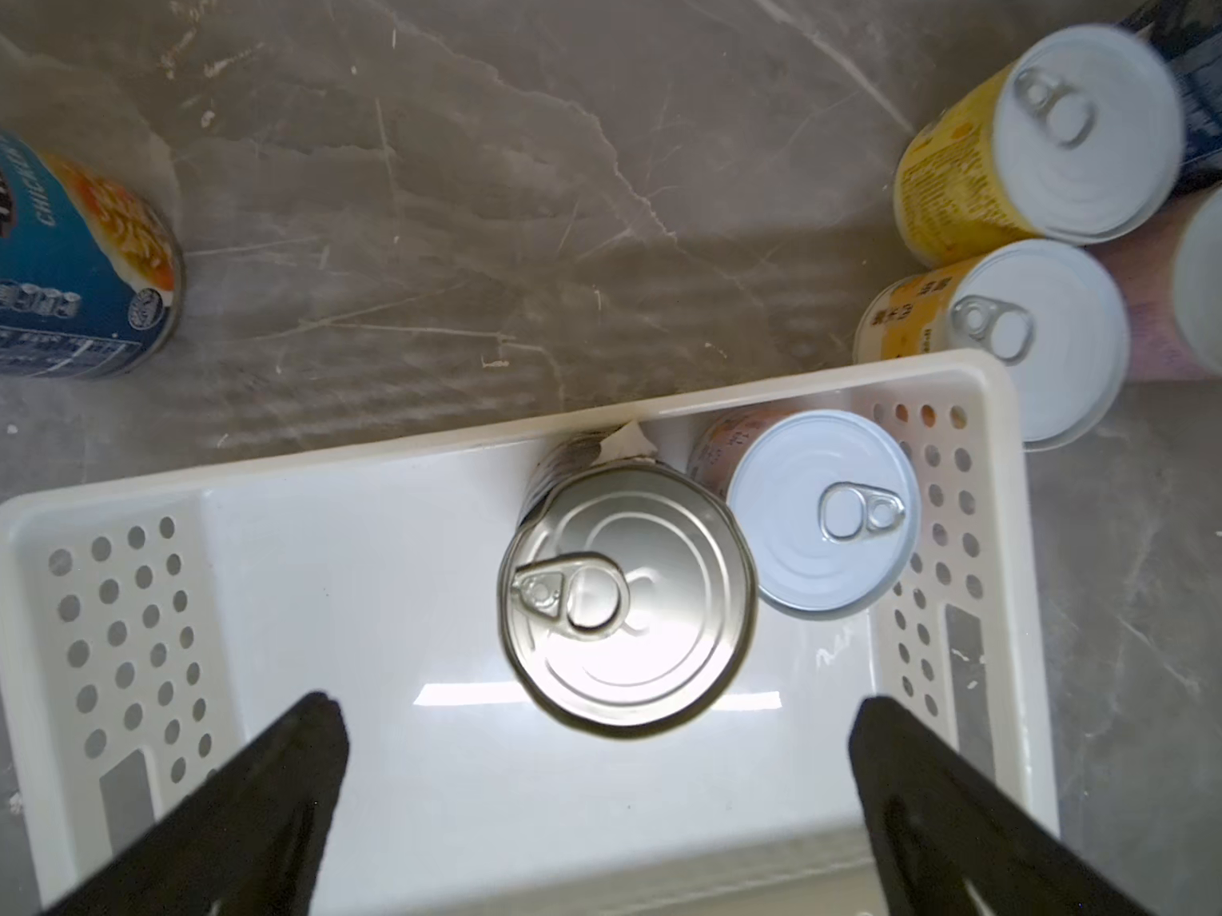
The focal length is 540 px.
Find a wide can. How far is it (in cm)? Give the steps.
Pixel: (624, 571)
Opposite edges: (562, 718), (692, 482)
Size in the image = √((692 - 562)² + (718 - 482)²) = 269 px
True size ≈ 7.4 cm
Distance = focal length × true size / size in the image = 540 × 7.4 / 269 = 14.9 cm
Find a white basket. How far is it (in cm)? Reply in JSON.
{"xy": [332, 554], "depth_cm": 25.0}
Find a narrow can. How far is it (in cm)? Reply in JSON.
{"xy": [1051, 154], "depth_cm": 20.3}
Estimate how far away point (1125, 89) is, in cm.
20.3
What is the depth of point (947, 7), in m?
0.260
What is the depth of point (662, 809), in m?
0.267
